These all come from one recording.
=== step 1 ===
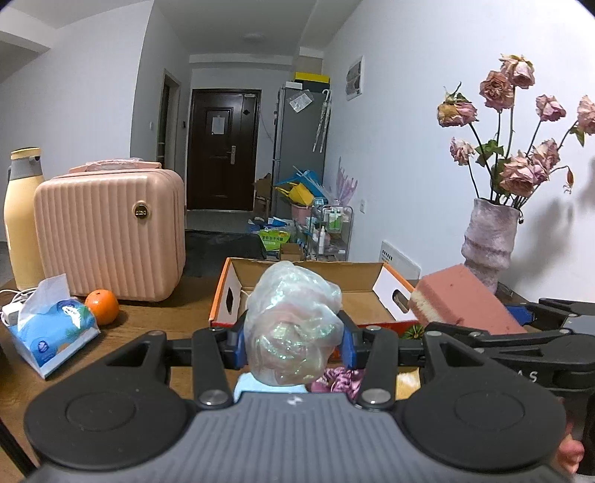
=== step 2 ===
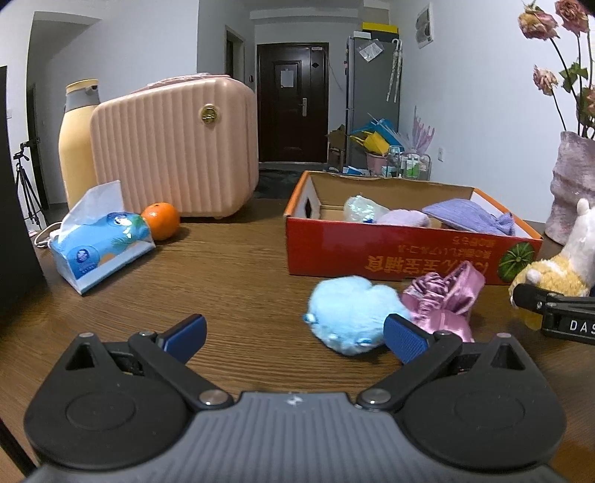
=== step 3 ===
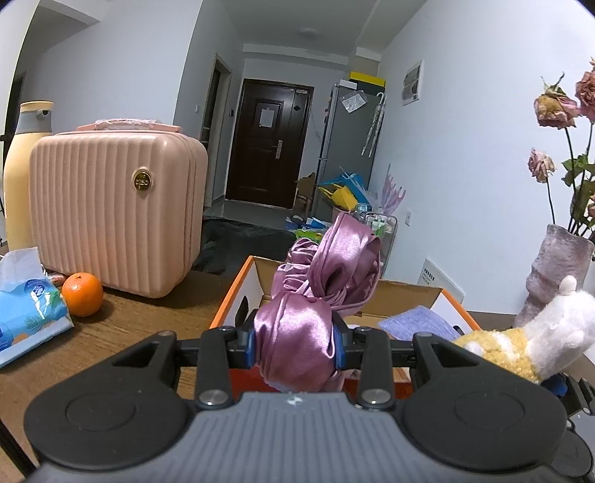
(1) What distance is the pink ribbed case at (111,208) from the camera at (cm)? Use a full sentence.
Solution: Judging by eye, the pink ribbed case at (111,208) is 31 centimeters from the camera.
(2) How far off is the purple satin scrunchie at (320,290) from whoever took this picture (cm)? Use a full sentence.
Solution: Seen from the camera, the purple satin scrunchie at (320,290) lies at a depth of 15 centimeters.
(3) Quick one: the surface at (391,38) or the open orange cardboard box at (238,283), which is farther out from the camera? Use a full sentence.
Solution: For the open orange cardboard box at (238,283) versus the surface at (391,38), the deeper object is the surface at (391,38).
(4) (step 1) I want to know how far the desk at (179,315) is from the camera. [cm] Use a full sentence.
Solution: The camera is separated from the desk at (179,315) by 44 centimeters.
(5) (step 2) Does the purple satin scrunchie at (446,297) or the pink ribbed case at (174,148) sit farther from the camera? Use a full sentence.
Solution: Looking at the purple satin scrunchie at (446,297) and the pink ribbed case at (174,148), the one further back is the pink ribbed case.
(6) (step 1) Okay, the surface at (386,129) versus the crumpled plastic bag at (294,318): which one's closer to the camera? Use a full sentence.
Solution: In the depth comparison of the surface at (386,129) and the crumpled plastic bag at (294,318), the closer one is the crumpled plastic bag at (294,318).
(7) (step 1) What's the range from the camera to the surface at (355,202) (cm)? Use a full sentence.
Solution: The photo places the surface at (355,202) at a depth of 203 centimeters.
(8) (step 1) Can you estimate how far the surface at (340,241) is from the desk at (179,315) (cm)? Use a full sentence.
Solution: The estimated distance from the surface at (340,241) to the desk at (179,315) is 179 centimeters.
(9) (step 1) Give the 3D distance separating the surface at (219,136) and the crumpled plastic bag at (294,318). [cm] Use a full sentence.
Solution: The distance from the surface at (219,136) to the crumpled plastic bag at (294,318) is 475 centimeters.
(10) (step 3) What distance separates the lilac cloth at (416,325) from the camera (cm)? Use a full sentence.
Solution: The scene depth at the lilac cloth at (416,325) is 31 centimeters.
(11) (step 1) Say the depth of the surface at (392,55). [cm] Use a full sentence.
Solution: The estimated depth of the surface at (392,55) from the camera is 134 centimeters.
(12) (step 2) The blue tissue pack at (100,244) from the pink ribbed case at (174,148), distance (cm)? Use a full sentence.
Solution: distance from the blue tissue pack at (100,244) to the pink ribbed case at (174,148) is roughly 19 centimeters
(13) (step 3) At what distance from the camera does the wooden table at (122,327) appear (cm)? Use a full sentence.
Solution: Looking through the camera, the wooden table at (122,327) is about 30 centimeters away.
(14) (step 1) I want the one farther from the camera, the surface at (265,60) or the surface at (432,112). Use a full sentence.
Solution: For the surface at (265,60) versus the surface at (432,112), the deeper object is the surface at (265,60).
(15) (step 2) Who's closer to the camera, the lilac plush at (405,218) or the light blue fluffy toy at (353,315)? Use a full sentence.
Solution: Between the lilac plush at (405,218) and the light blue fluffy toy at (353,315), the one more in the foreground is the light blue fluffy toy.
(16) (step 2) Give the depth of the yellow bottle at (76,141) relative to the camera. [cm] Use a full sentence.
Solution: Seen from the camera, the yellow bottle at (76,141) lies at a depth of 40 centimeters.
